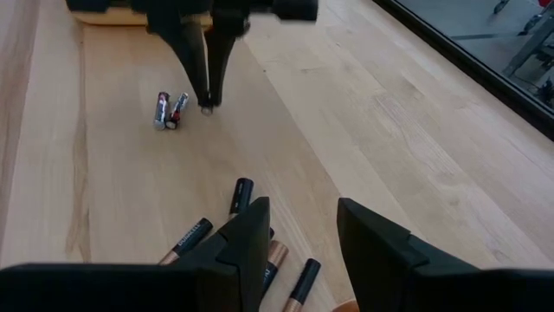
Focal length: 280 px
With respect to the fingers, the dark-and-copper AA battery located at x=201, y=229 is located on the left.
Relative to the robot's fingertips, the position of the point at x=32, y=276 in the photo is lower.
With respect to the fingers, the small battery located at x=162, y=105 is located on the left.
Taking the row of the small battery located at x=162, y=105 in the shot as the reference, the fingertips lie below it.
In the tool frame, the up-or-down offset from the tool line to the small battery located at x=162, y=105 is 1.1 centimetres up.
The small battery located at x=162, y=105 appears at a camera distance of 26.1 centimetres.
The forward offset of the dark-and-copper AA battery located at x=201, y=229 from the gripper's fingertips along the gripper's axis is 6.7 centimetres.
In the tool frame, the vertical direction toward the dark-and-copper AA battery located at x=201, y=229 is down.
